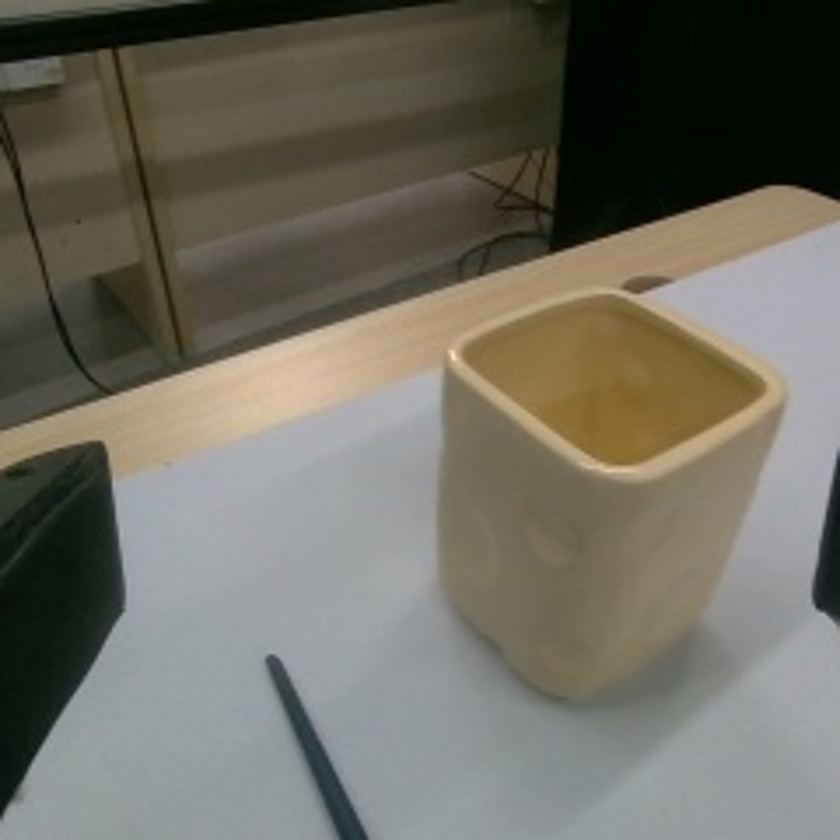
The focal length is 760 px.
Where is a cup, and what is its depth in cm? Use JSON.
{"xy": [603, 481], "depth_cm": 19.4}
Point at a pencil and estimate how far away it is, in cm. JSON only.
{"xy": [327, 785], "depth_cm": 24.0}
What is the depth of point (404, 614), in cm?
29.3
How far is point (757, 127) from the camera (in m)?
1.276
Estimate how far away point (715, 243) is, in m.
0.582
